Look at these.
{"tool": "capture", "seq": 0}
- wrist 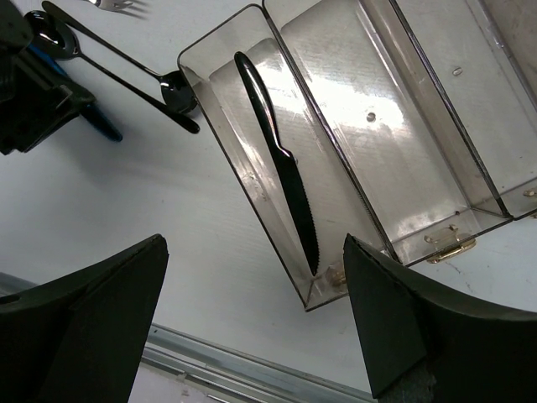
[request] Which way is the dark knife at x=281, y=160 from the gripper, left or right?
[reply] right
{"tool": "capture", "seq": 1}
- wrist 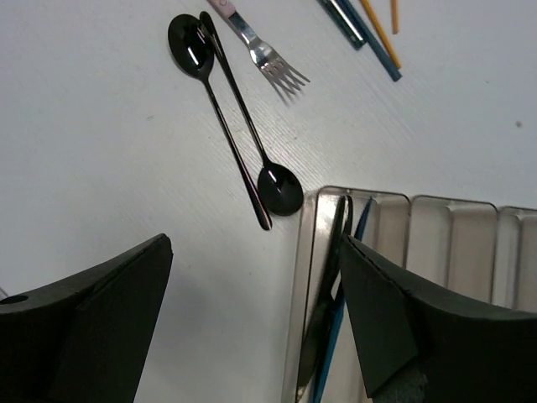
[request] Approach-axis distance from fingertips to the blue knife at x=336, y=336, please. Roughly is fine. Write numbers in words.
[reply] two centimetres
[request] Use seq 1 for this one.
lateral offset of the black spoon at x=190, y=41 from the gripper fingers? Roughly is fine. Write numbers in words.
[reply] seven centimetres left
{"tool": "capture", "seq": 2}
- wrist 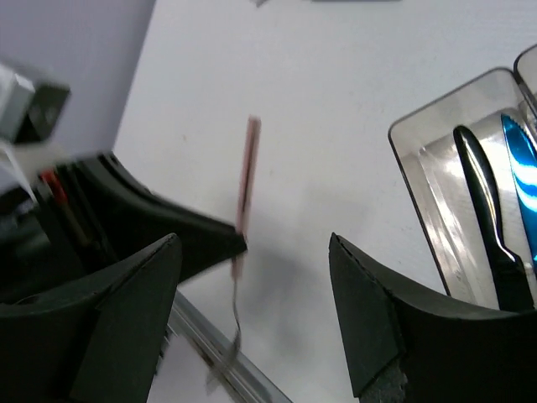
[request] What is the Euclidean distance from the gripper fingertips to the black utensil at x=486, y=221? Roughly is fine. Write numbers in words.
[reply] eighteen centimetres
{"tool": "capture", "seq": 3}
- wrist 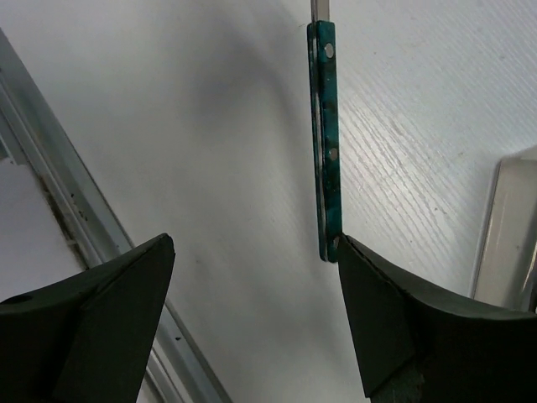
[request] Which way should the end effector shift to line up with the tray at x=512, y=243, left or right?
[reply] right
